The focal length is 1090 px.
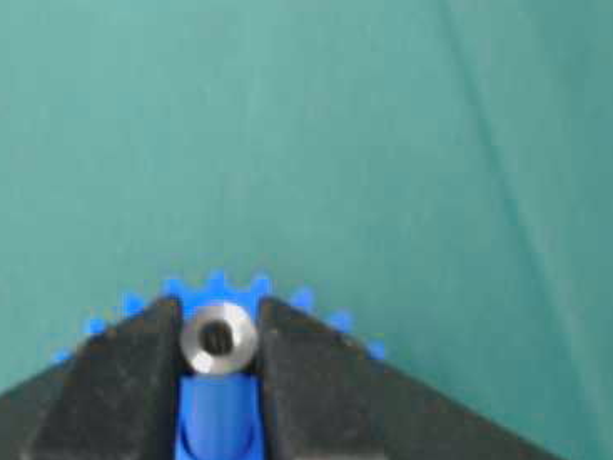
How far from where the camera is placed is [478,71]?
289 mm

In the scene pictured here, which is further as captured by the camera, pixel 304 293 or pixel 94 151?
pixel 94 151

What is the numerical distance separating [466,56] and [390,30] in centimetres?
2.1

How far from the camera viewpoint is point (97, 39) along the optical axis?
291mm

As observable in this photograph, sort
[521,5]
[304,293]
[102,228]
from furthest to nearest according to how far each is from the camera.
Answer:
[521,5], [102,228], [304,293]

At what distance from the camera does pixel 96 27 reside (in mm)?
293

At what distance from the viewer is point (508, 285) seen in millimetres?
261

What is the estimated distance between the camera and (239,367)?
155mm

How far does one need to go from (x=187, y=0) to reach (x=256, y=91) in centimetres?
3.5

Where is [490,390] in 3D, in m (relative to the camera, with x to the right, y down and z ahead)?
(0.042, 0.036, 0.248)

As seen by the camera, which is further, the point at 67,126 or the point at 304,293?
the point at 67,126

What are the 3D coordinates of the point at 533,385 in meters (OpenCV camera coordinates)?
(0.051, 0.035, 0.249)

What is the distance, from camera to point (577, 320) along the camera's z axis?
0.844 feet

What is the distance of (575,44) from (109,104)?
0.123 meters

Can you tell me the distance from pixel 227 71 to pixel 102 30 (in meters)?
0.036

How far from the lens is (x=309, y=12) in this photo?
29.7 centimetres

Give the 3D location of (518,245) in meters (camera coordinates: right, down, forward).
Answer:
(0.051, 0.004, 0.266)

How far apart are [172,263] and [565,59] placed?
0.382ft

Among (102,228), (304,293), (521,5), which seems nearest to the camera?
(304,293)

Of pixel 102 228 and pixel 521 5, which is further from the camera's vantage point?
pixel 521 5

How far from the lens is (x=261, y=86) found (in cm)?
28.5

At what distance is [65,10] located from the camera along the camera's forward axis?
29.5 cm

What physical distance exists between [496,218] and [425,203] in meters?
0.018
